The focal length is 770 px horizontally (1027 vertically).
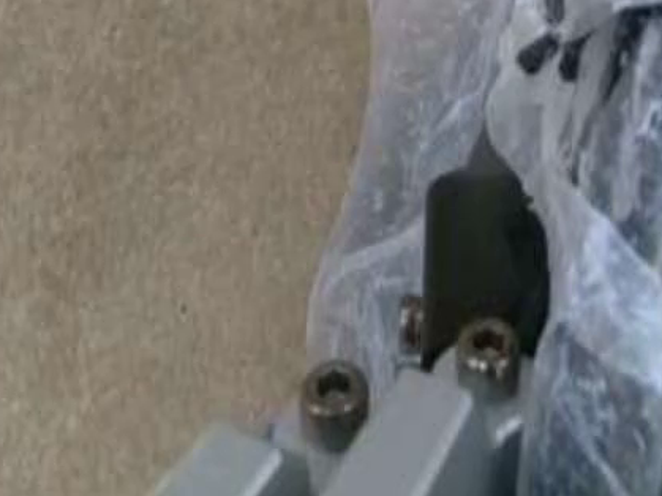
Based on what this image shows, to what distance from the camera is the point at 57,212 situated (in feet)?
1.270

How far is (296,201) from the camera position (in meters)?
0.388

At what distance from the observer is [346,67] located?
0.390 meters

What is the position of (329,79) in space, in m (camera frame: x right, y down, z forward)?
(0.000, -0.064, 0.389)

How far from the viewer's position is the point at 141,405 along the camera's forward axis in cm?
38.7

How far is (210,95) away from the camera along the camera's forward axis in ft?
1.274

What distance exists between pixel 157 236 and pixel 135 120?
0.142ft

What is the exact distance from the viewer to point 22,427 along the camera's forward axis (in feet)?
1.267

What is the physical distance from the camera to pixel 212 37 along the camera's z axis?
0.388 meters

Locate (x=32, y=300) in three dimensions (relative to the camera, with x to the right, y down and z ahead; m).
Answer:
(-0.137, 0.017, 0.387)

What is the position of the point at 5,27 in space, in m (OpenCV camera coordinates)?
(-0.153, -0.080, 0.388)

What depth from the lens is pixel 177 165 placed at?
388mm

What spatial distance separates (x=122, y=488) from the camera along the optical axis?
0.386m
